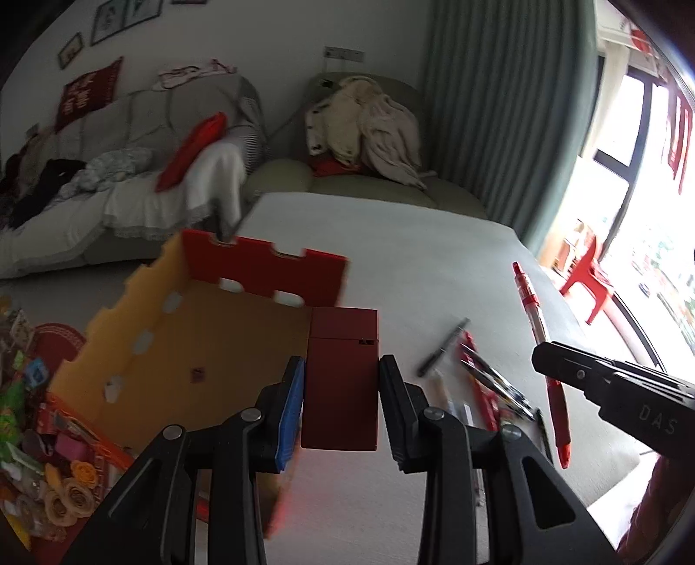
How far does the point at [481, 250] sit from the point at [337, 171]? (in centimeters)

82.5 cm.

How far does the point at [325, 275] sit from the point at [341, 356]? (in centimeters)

22.3 cm.

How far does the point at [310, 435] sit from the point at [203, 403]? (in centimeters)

20.6 cm.

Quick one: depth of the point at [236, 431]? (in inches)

2.7 in.

